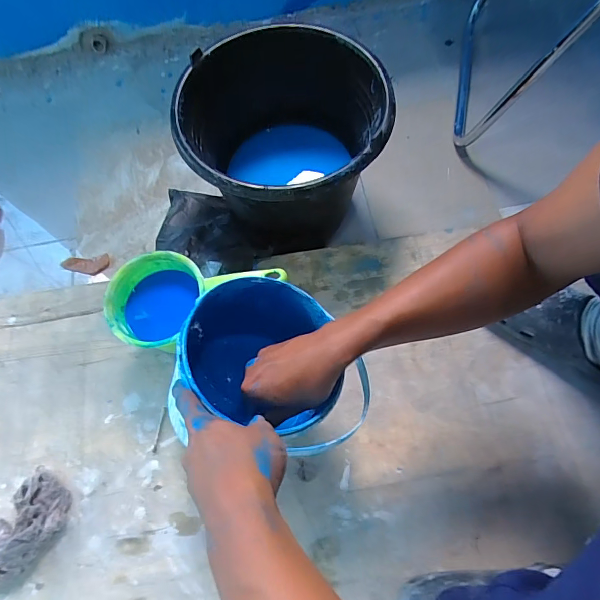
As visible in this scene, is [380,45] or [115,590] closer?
[115,590]

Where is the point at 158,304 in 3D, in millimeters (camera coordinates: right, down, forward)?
(-203, 6, 578)

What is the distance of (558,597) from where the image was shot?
247mm

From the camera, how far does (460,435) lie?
57.3 centimetres

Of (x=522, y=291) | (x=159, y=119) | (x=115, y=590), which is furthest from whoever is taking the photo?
(x=159, y=119)

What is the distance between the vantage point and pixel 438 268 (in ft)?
1.328

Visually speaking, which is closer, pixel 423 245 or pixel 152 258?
pixel 152 258

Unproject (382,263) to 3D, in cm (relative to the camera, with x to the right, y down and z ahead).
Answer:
(13.7, -6.2, 67.2)

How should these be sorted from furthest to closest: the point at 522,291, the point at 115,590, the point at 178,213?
the point at 178,213
the point at 115,590
the point at 522,291

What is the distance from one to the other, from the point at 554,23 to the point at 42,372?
132.5 cm

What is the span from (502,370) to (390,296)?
305 millimetres

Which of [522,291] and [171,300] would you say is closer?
[522,291]

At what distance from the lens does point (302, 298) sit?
0.478 m

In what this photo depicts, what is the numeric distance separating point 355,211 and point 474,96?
36.1 cm

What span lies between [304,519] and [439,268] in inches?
14.86

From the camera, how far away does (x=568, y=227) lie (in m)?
0.315

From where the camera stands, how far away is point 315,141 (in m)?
0.770

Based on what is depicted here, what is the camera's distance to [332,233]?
76.3 centimetres

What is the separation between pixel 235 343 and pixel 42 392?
31.0cm

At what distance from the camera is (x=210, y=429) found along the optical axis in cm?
31.2

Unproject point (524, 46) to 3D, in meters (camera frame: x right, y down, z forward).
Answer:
(0.533, -0.601, 0.957)

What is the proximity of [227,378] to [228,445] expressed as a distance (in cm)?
28.5

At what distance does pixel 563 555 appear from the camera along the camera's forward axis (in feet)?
1.656
